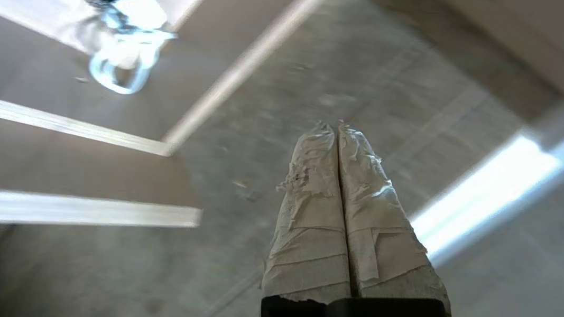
1. Along the viewing direction, how far away is pixel 194,279? Report lengths in m.
roughly 0.464 m
2. Measure the straight-line distance from pixel 194,279 to pixel 442,31. Report lengths in m.
roughly 0.437 m
3. Which is closer: pixel 268,130, pixel 81,138?
pixel 81,138
4. Pixel 530,109 — depth? Report lengths in m.
roughly 0.317 m
5. Distance of pixel 442,31 from the lens? Report lengths in m.
roughly 0.374 m
6. At what distance from the camera does pixel 453,235 appear? Report lengths in m.
roughly 0.336 m
